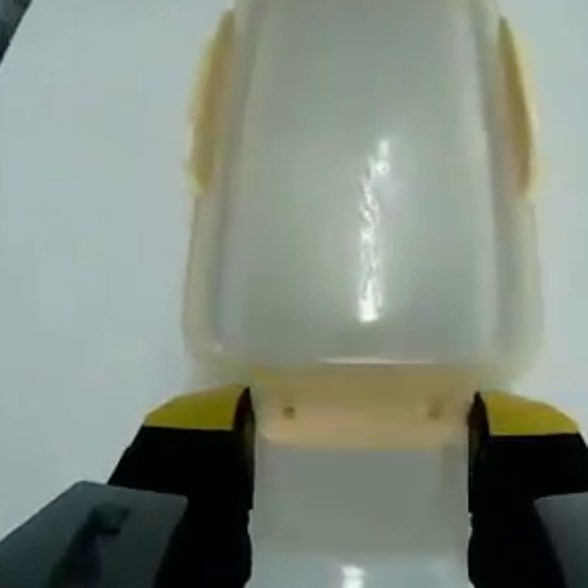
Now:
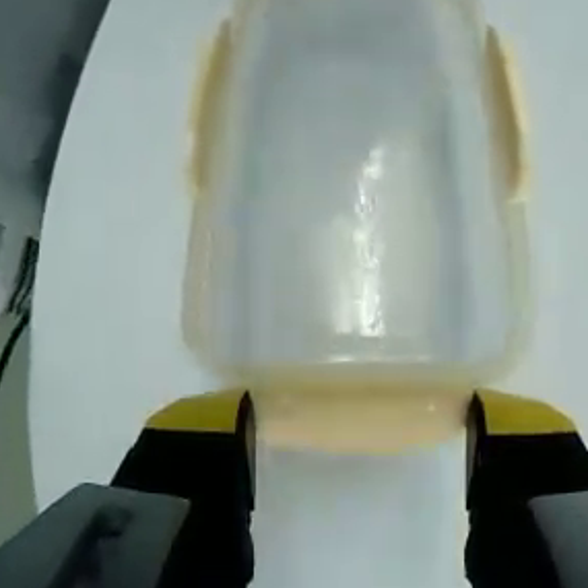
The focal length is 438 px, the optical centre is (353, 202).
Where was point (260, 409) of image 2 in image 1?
on the gripper
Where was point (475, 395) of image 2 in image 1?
on the gripper
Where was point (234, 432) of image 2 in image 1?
on the gripper
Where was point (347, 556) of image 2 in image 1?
out of view
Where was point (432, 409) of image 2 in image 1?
moved
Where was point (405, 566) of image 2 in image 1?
out of view
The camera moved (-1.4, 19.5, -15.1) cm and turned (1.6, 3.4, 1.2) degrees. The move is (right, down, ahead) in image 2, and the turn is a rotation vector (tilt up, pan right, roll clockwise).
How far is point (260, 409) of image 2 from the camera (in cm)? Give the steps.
Match in image 1: it moves with the camera, so can't triangulate
Depth by eye ≈ 11.2 cm
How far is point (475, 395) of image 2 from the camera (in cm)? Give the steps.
Match in image 1: it moves with the camera, so can't triangulate
Depth by eye ≈ 10.7 cm
